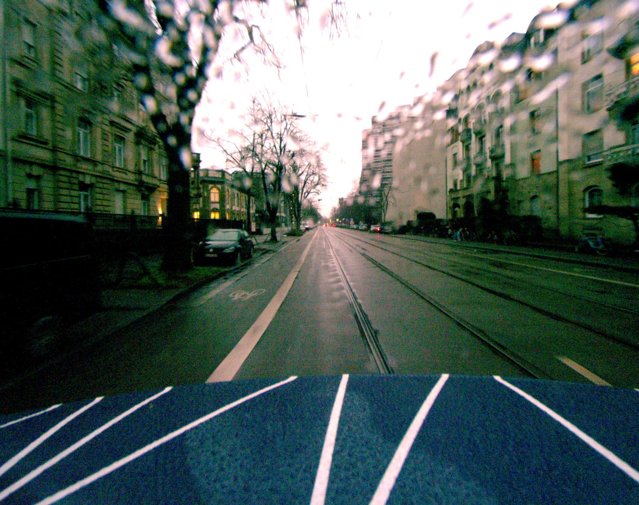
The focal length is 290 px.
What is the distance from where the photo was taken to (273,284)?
28.7 ft

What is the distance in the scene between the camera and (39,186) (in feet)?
53.4

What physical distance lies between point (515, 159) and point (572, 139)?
19.6 ft

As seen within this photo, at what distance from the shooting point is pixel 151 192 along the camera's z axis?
25774 mm

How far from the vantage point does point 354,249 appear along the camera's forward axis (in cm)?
1936

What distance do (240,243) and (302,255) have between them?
3724 mm

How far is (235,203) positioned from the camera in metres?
50.5

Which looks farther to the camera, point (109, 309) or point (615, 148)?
point (615, 148)

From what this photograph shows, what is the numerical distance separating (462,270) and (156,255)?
14268mm

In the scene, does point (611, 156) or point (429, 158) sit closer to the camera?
point (611, 156)

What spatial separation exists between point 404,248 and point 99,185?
64.9ft

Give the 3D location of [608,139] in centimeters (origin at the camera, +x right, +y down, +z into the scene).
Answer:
(1791, -691, 1611)

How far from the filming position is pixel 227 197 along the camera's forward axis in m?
45.1

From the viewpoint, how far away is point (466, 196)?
3025 centimetres

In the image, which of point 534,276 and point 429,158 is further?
point 429,158

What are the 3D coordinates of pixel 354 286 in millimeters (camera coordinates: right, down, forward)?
(976, 887, 7943)

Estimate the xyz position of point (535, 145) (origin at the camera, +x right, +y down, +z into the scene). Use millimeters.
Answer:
(17929, -8776, 22091)

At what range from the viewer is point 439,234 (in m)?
28.8

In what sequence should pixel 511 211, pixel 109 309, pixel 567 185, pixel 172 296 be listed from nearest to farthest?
pixel 109 309
pixel 172 296
pixel 567 185
pixel 511 211

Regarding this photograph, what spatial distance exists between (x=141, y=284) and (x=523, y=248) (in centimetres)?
1816

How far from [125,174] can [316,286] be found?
69.8 ft

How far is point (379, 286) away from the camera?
780 centimetres

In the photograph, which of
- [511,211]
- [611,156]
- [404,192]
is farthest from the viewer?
[404,192]
